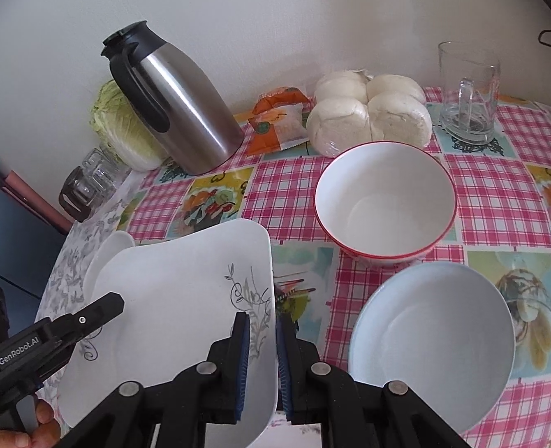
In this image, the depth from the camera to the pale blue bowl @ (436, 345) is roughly 13.4 cm.
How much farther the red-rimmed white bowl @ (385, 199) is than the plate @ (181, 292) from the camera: 6.8 cm.
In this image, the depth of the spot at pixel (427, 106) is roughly 30.5 cm.
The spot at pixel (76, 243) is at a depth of 50.2 cm.
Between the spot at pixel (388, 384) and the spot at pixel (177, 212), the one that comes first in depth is the spot at pixel (388, 384).
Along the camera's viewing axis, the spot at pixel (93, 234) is 47.5 cm out.
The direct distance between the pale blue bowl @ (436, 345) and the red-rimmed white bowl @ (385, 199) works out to 14.3 cm.
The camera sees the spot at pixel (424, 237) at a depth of 19.2 cm.
